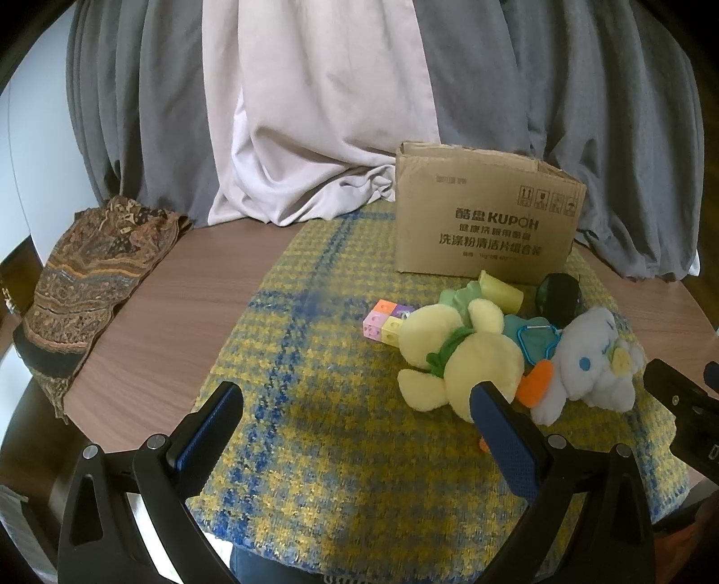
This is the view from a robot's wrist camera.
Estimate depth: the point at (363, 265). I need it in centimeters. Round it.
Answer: Approximately 37 cm.
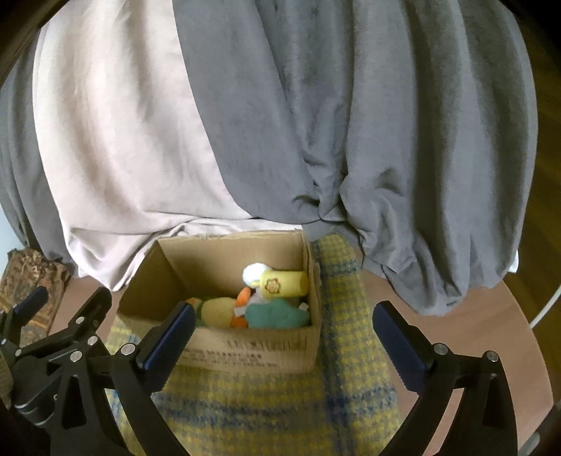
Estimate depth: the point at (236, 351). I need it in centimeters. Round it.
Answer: Approximately 21 cm.
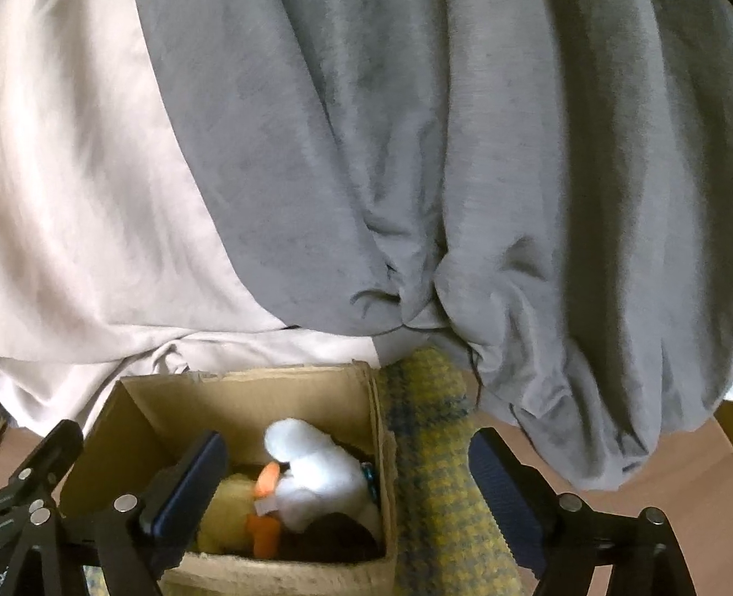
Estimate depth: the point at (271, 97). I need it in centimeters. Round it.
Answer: Approximately 23 cm.
